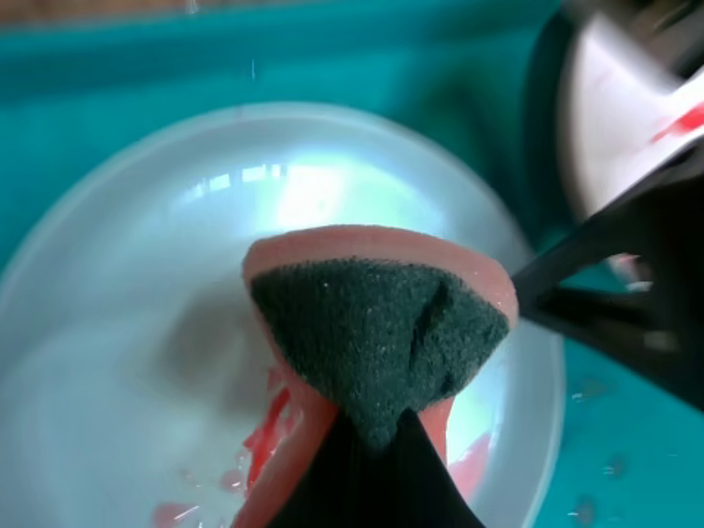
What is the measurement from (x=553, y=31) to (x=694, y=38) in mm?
111

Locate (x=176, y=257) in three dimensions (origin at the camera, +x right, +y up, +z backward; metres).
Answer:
(-0.056, 0.002, -0.156)

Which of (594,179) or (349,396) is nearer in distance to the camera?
(349,396)

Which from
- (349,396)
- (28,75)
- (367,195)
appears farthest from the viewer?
(367,195)

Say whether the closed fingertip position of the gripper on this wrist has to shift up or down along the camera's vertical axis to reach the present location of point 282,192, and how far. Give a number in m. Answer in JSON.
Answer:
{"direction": "up", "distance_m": 0.059}

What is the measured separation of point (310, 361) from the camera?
8.7 centimetres

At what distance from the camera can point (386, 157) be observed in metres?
0.18

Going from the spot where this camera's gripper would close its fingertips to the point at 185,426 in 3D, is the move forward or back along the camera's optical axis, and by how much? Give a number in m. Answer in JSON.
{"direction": "forward", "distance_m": 0.060}

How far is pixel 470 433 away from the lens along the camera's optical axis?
0.18m

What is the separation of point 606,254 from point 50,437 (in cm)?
16.9

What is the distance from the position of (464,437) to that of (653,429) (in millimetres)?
102

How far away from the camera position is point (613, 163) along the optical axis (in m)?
0.19

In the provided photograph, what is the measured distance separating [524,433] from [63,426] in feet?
0.54

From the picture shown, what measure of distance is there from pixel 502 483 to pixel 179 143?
174mm

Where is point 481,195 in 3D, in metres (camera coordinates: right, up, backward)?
(0.052, 0.027, -0.189)

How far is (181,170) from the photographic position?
0.516 ft

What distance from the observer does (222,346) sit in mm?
159

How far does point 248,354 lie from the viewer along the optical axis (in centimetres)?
16.2

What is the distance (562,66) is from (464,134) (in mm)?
60

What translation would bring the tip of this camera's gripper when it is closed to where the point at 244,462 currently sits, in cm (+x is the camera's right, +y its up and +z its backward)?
(-3.9, -3.2, -6.5)

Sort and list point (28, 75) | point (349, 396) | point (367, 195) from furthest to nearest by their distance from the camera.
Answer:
1. point (367, 195)
2. point (28, 75)
3. point (349, 396)

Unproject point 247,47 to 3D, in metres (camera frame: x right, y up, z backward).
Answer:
(-0.034, 0.071, -0.159)

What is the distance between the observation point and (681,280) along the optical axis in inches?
4.11

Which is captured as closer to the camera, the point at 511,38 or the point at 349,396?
the point at 349,396

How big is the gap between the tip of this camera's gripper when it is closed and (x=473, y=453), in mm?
107

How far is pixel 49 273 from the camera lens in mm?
145

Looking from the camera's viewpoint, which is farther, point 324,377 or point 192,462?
point 192,462
